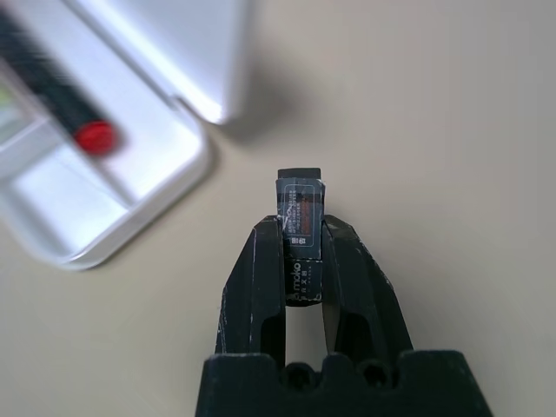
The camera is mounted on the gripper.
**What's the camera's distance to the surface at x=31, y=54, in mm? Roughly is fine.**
163 millimeters

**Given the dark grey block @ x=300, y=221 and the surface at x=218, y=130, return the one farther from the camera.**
The surface at x=218, y=130

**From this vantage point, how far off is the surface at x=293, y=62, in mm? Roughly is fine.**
188 millimeters

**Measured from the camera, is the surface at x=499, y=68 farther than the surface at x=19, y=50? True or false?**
True

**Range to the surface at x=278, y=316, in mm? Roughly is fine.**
79 millimeters

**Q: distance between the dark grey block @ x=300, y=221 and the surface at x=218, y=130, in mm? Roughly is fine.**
84 millimeters

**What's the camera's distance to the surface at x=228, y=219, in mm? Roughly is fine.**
159 millimeters

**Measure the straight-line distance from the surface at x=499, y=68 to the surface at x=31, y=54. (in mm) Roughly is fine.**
249 millimeters

